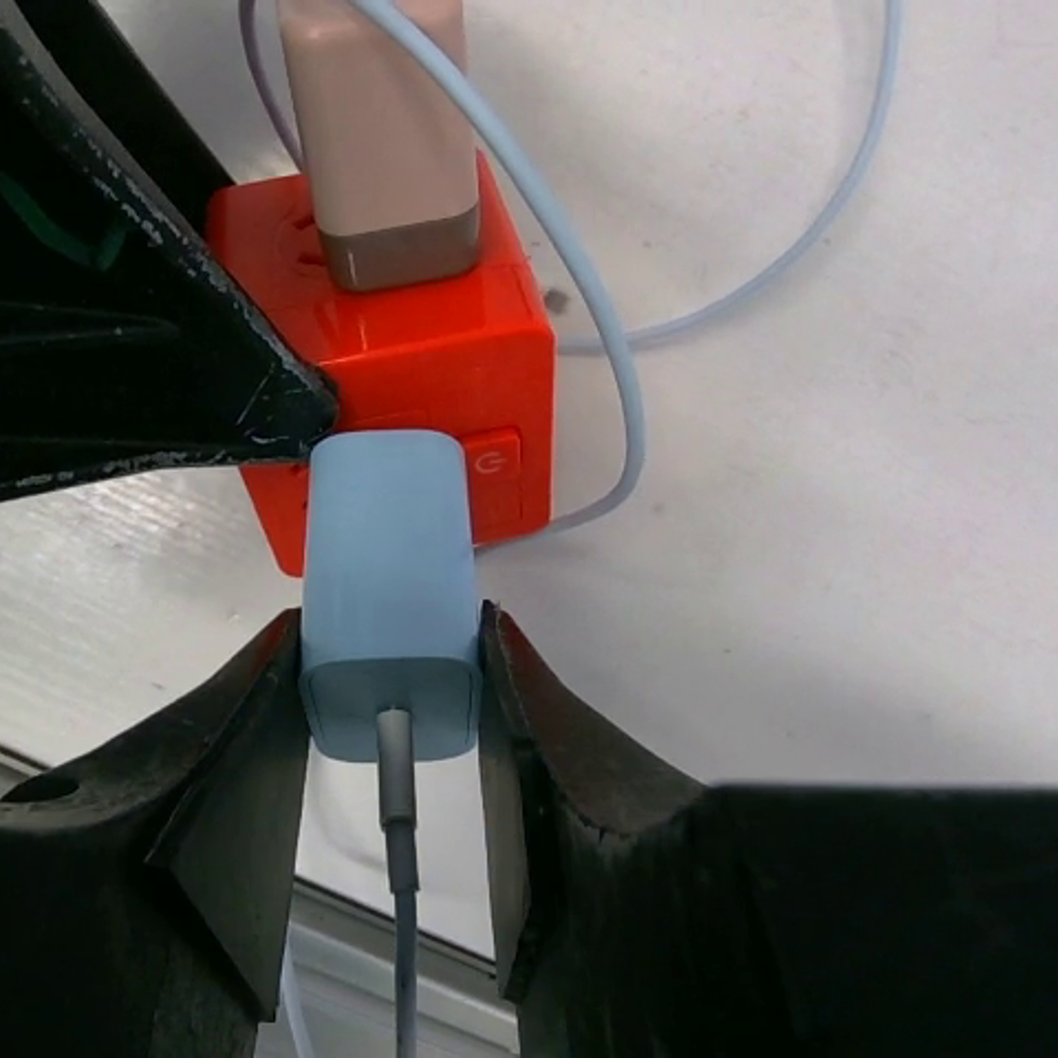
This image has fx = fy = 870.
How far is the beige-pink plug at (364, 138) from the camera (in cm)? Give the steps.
Actual size ≈ 2.4 cm
Opposite edges: (303, 150), (466, 120)
Size in pixels = √((466 - 303)² + (150 - 120)²) = 166 px
Depth = focal length · actual size / size in pixels = 870 · 2.4 / 166 = 12.6 cm
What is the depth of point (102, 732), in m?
0.235
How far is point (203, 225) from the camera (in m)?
0.178
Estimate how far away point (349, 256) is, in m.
0.140
